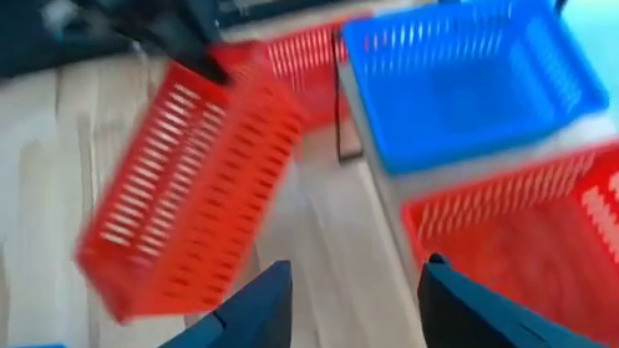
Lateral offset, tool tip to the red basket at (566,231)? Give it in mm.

Right: 167 mm

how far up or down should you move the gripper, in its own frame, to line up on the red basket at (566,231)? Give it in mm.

Down: 62 mm

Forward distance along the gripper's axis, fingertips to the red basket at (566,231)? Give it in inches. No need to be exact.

About 7 in

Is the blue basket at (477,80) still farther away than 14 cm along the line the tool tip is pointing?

Yes

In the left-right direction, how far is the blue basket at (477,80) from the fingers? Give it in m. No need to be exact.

Right: 0.12 m

